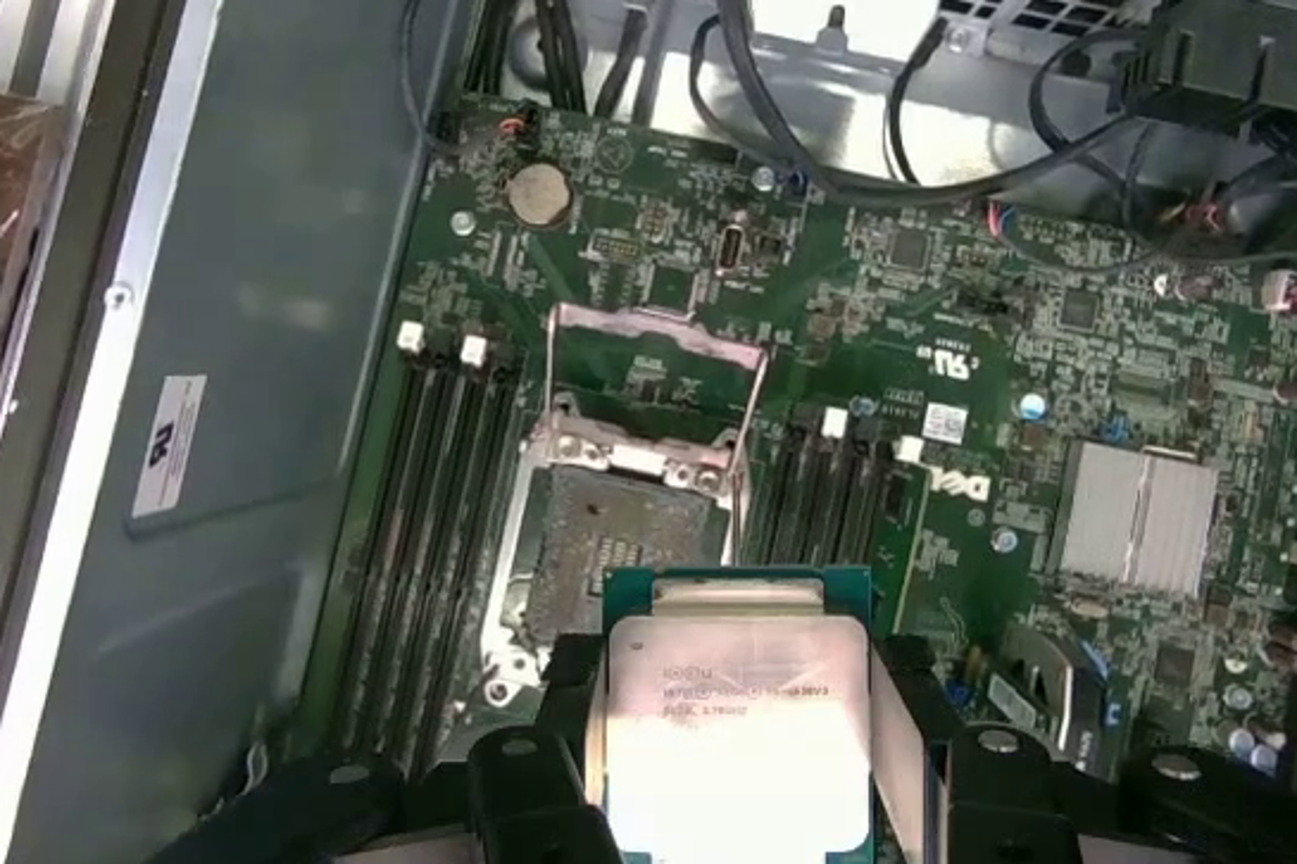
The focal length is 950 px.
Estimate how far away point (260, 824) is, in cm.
9.6
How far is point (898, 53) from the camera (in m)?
0.232
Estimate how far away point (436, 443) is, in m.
0.307
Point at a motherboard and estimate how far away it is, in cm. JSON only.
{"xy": [662, 358], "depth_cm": 30.9}
